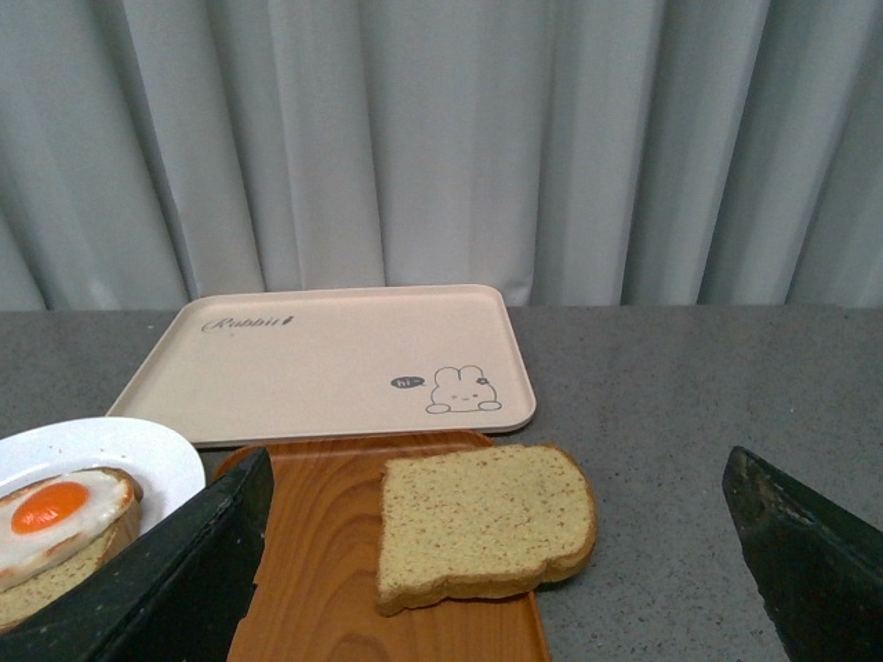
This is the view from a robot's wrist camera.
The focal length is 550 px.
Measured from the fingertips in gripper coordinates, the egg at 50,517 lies 0.259 metres left, 0.204 metres down and 0.166 metres forward.
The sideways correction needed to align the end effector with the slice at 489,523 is 0.022 metres right.
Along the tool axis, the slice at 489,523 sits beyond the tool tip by 0.171 metres.
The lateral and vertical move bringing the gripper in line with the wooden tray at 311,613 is 0.088 metres left and 0.242 metres down.
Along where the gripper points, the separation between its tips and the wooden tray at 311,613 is 0.127 metres.
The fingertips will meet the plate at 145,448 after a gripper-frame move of 0.242 metres left, 0.221 metres down and 0.250 metres forward.
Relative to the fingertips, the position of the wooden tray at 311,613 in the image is lower.
